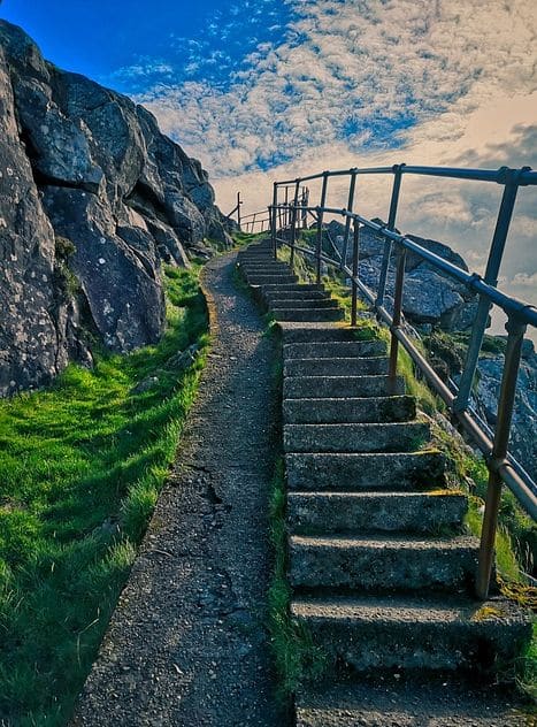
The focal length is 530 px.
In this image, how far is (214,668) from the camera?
2680 mm

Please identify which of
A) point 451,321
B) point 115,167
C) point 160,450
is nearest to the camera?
point 160,450

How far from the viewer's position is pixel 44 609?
3.67m

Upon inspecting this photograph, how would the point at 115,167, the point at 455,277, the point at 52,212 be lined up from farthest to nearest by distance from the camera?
the point at 115,167 > the point at 52,212 > the point at 455,277

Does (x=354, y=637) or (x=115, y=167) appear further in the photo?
(x=115, y=167)

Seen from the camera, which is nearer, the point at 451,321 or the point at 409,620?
the point at 409,620

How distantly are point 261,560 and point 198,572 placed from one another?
40 cm

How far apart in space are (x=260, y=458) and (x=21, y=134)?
7436mm

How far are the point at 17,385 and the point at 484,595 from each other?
6.30 m

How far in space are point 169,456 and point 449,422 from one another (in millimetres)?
3663

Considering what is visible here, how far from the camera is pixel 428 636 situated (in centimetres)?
260

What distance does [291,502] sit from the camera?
3365 millimetres

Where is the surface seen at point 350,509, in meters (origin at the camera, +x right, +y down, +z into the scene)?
(0.52, 0.92, 3.37)

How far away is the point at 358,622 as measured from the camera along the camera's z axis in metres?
2.63

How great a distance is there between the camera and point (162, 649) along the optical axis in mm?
2797

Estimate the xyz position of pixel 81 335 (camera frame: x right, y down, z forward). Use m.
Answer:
(-2.98, -0.45, 8.46)

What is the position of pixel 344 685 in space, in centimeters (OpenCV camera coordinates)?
(36, 153, 253)

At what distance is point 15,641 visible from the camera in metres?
3.54

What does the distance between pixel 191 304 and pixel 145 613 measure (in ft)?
31.4

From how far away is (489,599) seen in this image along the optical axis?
111 inches

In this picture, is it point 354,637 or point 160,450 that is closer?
point 354,637

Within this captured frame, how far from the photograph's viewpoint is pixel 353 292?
20.6 feet

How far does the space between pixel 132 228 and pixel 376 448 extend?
890 centimetres
